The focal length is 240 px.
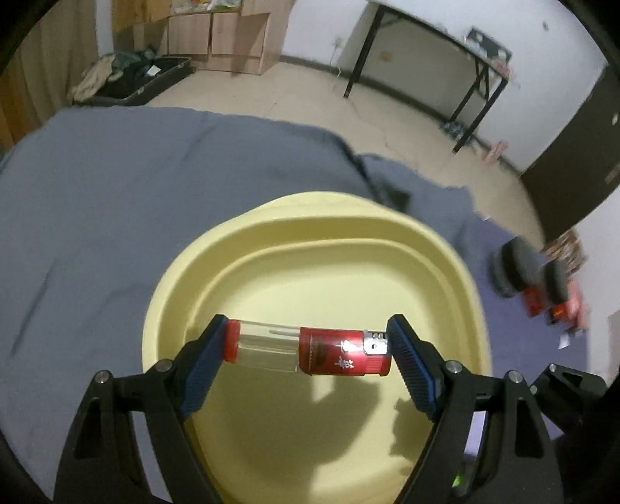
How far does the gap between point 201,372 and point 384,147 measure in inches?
47.46

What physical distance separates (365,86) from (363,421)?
1912 mm

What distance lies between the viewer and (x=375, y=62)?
48.90 inches

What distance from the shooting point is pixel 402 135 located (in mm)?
1168

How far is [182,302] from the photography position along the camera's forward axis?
0.443ft

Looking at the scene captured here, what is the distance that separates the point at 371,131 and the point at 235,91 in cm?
77.4

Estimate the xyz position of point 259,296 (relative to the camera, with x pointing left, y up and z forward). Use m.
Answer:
(0.033, -0.030, 0.163)

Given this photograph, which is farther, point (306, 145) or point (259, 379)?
point (306, 145)

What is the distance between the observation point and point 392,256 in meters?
0.183

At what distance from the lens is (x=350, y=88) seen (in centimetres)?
116.7

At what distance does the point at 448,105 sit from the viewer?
4.360 ft

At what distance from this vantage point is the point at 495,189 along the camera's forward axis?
1.245 meters

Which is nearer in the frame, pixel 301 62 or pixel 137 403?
pixel 137 403

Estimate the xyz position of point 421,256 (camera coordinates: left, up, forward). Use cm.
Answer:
(-9.5, -0.2, 18.0)

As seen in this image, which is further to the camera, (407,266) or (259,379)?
(407,266)

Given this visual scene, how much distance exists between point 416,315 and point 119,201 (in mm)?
280

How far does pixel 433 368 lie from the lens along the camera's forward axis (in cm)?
6.7
